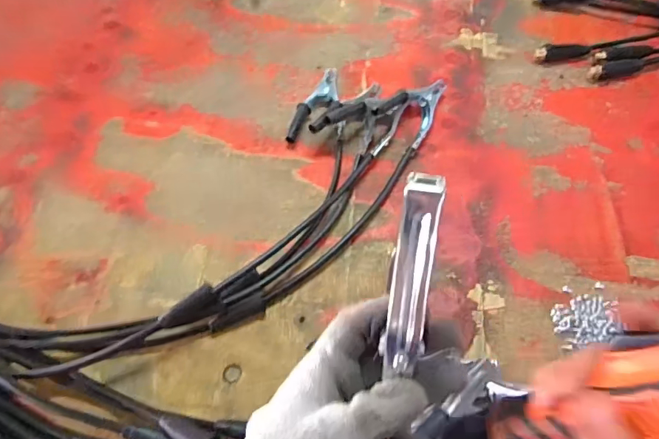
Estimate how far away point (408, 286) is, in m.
0.245
